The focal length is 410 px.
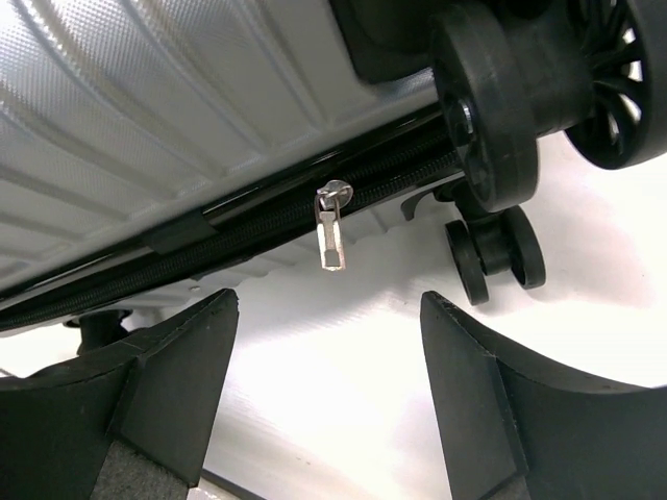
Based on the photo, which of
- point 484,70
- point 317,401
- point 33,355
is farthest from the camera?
point 33,355

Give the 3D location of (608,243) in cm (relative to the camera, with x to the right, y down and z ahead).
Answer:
(17.0, -0.1, 25.7)

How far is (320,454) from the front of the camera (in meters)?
0.28

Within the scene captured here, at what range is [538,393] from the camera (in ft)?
0.20

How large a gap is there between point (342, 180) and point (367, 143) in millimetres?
18

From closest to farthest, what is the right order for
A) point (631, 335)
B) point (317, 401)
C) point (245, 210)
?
1. point (245, 210)
2. point (631, 335)
3. point (317, 401)

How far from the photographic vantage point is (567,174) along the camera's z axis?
0.885 feet

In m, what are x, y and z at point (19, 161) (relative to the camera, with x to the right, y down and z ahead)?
(-0.091, -0.024, 0.116)

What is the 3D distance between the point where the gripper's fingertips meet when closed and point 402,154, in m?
0.07

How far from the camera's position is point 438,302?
0.12 m

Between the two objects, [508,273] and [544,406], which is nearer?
[544,406]

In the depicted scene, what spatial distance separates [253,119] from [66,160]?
56 mm

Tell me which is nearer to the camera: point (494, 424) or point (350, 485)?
point (494, 424)

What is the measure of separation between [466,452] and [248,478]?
0.831ft

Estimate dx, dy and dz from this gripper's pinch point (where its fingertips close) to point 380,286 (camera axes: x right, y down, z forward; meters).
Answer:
(0.035, 0.011, 0.143)

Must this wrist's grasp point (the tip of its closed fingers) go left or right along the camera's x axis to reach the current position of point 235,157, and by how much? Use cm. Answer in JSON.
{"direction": "left", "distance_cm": 3.1}

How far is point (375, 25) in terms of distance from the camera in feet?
0.35

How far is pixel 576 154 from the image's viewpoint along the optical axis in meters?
0.27

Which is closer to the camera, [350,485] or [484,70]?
[484,70]

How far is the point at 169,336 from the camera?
96 millimetres

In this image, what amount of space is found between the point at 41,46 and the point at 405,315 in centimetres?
24.2

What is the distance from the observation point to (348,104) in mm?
135

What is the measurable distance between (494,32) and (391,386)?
0.786ft

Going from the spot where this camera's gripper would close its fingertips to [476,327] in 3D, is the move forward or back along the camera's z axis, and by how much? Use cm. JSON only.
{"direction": "back", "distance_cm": 4.4}

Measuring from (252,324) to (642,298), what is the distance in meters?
0.26

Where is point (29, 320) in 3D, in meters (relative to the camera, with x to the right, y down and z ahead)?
(-0.154, 0.037, 0.201)

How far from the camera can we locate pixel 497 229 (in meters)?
0.25
